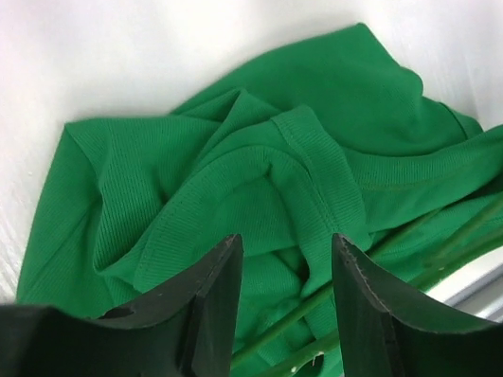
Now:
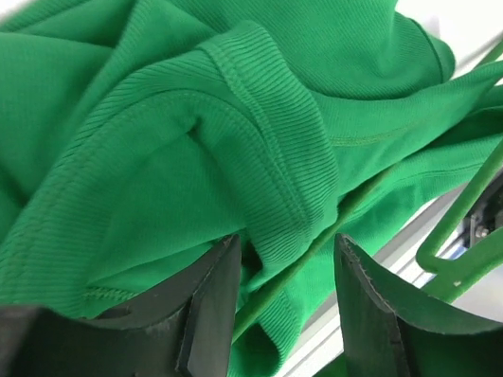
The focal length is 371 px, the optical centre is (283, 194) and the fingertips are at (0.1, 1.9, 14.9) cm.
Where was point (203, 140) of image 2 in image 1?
[272, 179]
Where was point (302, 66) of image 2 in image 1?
[345, 134]
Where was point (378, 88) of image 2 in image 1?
[407, 149]
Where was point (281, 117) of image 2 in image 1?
[320, 161]
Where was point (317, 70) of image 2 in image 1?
[357, 137]
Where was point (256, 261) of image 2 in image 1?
[306, 271]
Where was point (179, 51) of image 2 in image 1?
[258, 122]
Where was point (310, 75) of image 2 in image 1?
[351, 140]
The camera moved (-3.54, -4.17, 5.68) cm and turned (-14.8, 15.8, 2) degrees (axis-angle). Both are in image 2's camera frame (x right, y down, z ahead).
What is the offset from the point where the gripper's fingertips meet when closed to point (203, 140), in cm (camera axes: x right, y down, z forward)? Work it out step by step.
Same point in image 1: (272, 179)
Lens distortion: small
Without the rotation = (272, 179) rotated by (14.8, -15.8, -2) degrees = (160, 78)
Shift in y = 78 - 140 = -62 px
Pixels from centre = 78 - 194 = -116 px
Depth = (focal length * move down - pixels from centre * move ahead) / shift = (371 * (-4.17) - (-116) * 5.68) / (-62) = (-1547.07 - (-658.88)) / (-62) = -888.19 / (-62) = 14.3 cm
Right of the camera = (x - centre x) * depth / focal length = (203 - 283) * 14.3 / 371 = -3.1 cm
Down from the camera = (y - centre y) * depth / focal length = (140 - 194) * 14.3 / 371 = -2.1 cm
From the fingertips = (right, down, depth) - fingertips = (-3.1, -2.1, 14.3) - (0.1, 1.9, 14.9) = (-3.2, -4.0, -0.6) cm
Would the fingertips close on that exact spot? no
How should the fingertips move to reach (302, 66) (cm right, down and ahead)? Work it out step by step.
Same point in image 1: (345, 134)
Lens distortion: small
Without the rotation = (345, 134) rotated by (14.8, -15.8, -2) degrees = (238, 29)
Shift in x = 238 - 302 = -64 px
Pixels from centre = 238 - 283 = -45 px
Depth = (focal length * move right - pixels from centre * move ahead) / shift = (371 * (-3.54) - (-45) * 5.68) / (-64) = (-1313.34 - (-255.6)) / (-64) = -1057.74 / (-64) = 16.5 cm
Right of the camera = (x - centre x) * depth / focal length = (302 - 283) * 16.5 / 371 = 0.8 cm
Down from the camera = (y - centre y) * depth / focal length = (66 - 194) * 16.5 / 371 = -5.7 cm
From the fingertips = (right, down, depth) - fingertips = (0.8, -5.7, 16.5) - (0.1, 1.9, 14.9) = (0.7, -7.6, 1.6) cm
Would the fingertips close on that exact spot? no
